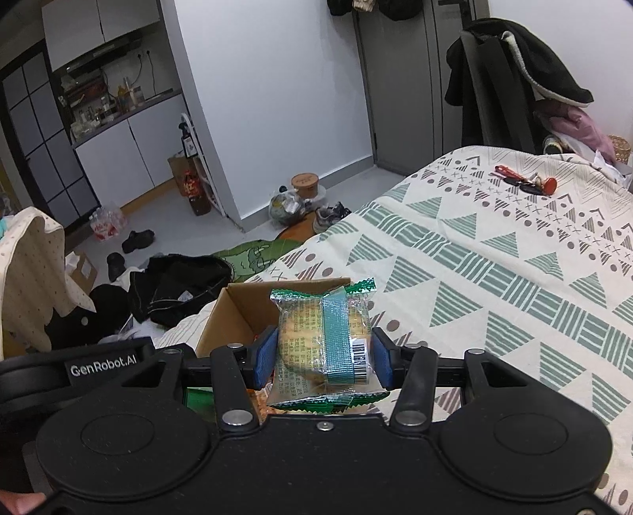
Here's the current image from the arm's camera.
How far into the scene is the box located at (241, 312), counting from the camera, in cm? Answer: That's 35.1 centimetres.
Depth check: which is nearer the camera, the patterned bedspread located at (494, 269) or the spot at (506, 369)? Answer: Pretty sure it's the spot at (506, 369).
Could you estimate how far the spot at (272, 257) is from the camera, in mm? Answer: That's 1224 millimetres.
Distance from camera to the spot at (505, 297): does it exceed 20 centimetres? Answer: Yes
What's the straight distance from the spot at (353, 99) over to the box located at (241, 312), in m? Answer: About 1.487 metres apart.
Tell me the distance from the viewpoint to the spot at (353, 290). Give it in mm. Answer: I'd estimate 148 millimetres.
